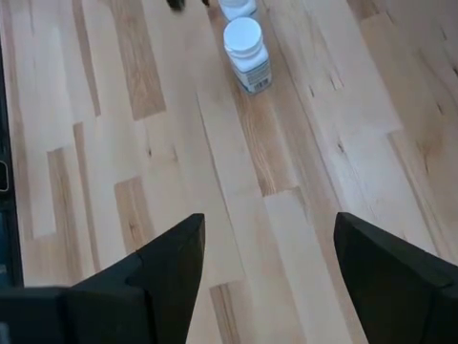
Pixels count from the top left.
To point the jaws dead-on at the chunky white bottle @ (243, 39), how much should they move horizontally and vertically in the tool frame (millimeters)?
left by 8 mm, up by 75 mm
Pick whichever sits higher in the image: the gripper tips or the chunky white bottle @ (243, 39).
the chunky white bottle @ (243, 39)
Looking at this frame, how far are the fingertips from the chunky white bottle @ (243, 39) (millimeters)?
262 mm
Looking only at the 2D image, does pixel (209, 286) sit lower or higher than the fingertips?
lower
